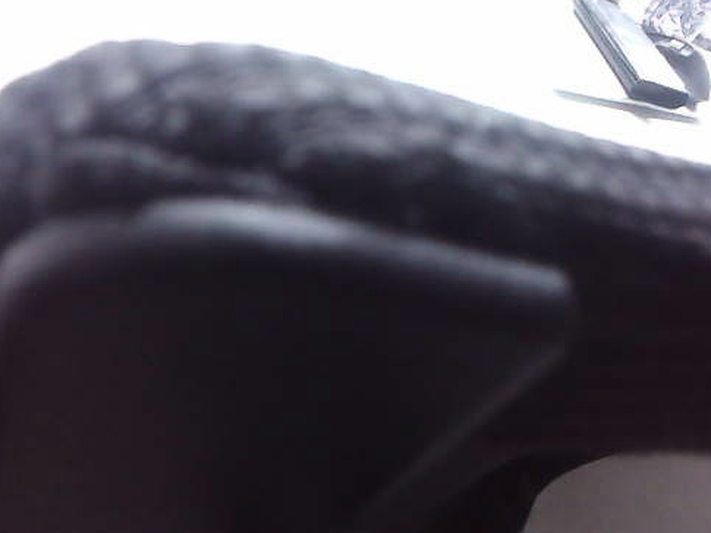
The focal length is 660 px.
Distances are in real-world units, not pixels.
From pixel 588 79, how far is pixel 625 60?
6.0cm

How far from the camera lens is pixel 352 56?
1.716ft

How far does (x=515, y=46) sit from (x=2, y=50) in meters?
0.504

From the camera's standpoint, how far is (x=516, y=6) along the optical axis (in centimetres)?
78.0

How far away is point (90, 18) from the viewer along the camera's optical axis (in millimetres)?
410

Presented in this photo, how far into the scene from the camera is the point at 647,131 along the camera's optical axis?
2.334 feet

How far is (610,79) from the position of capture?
0.752 m

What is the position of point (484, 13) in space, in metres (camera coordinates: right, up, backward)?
(0.141, 0.277, -0.717)

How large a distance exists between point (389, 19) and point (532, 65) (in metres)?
0.179

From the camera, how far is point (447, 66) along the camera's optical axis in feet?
1.938

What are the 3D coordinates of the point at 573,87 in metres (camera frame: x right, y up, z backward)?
(0.230, 0.190, -0.689)

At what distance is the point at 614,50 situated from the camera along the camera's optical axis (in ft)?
2.508

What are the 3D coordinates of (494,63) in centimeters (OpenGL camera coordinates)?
(13.6, 19.9, -64.3)

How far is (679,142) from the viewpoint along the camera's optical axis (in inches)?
28.79

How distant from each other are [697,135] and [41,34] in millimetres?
705

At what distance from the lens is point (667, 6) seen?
3.304 ft

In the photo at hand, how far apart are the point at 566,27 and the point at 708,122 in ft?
0.722
